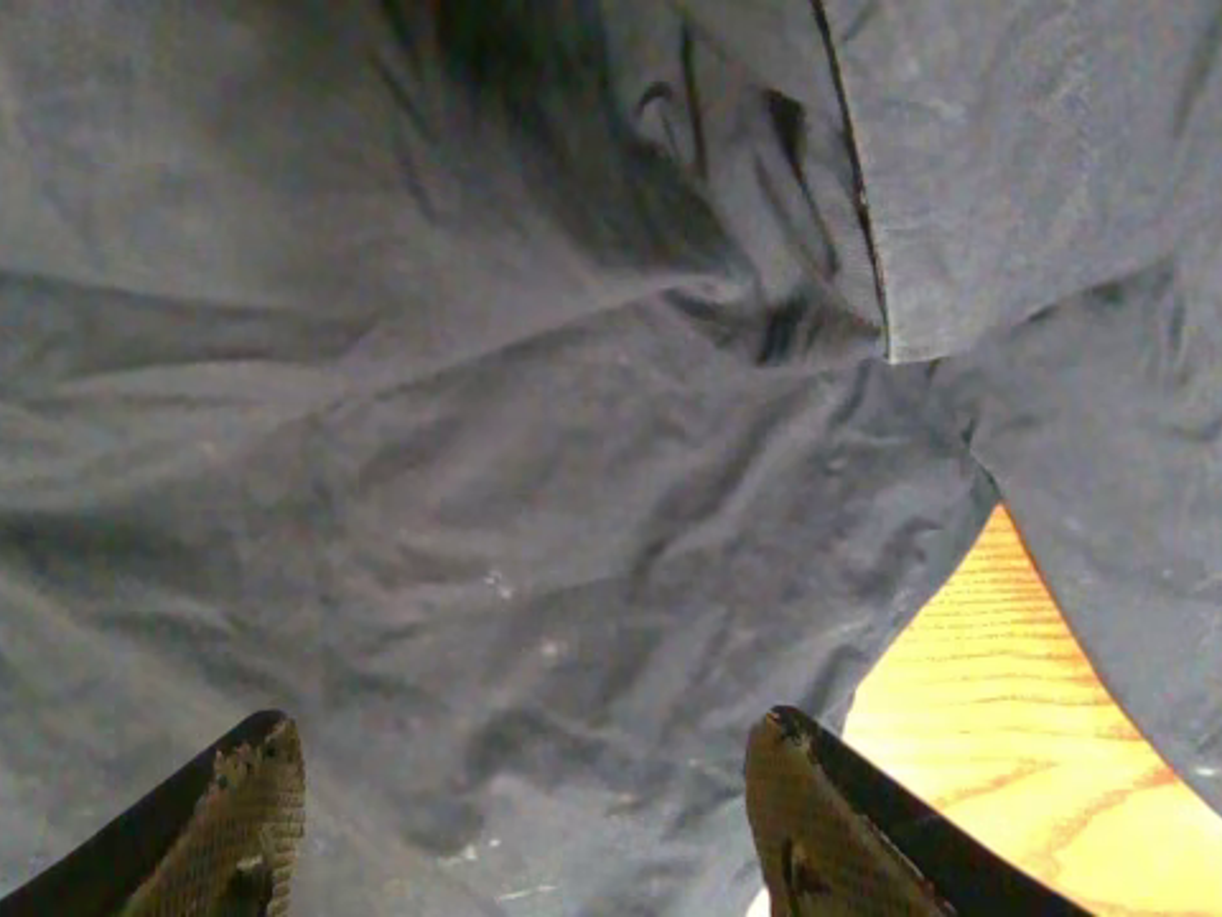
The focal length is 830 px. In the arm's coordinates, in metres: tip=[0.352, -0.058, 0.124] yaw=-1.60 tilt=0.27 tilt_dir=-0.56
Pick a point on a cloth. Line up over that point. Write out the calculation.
Cloth: at (456, 365)
Spot straight below the gripper: (455, 477)
Error right in the image ≈ 0.000 m
Error up in the image ≈ 0.030 m
Image right, in the arm's axes = (cos(yaw), sin(yaw)) = (cos(-1.60), sin(-1.60)) = (-0.029, -1.000)
Image up, in the arm's axes = (-sin(yaw), cos(yaw)) = (1.000, -0.029)
Move = error right * image right + error up * image up = 0.000 * (-0.029, -1.000) + 0.030 * (1.000, -0.029) = (0.030, -0.001) m
Goal = tip + move = (0.352, -0.058) + (0.030, -0.001) = (0.382, -0.059) m
Distance to move = sqrt(0.030^2 + (-0.001)^2) = 0.030 m
Lined up before the move (within 0.02 m)? 0.030 >= 0.02, so no
